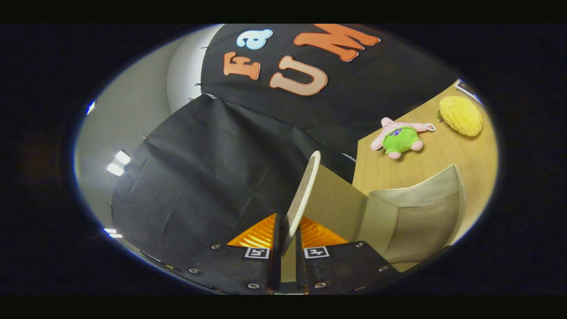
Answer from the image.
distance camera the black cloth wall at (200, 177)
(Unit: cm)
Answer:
roughly 66 centimetres
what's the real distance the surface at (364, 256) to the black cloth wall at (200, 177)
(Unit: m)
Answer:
roughly 0.78 metres
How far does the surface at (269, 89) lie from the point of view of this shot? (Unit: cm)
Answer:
roughly 70 centimetres
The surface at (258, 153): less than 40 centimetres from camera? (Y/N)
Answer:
N
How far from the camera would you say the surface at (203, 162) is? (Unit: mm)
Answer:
roughly 702 millimetres
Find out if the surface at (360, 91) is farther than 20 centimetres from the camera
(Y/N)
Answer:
Y
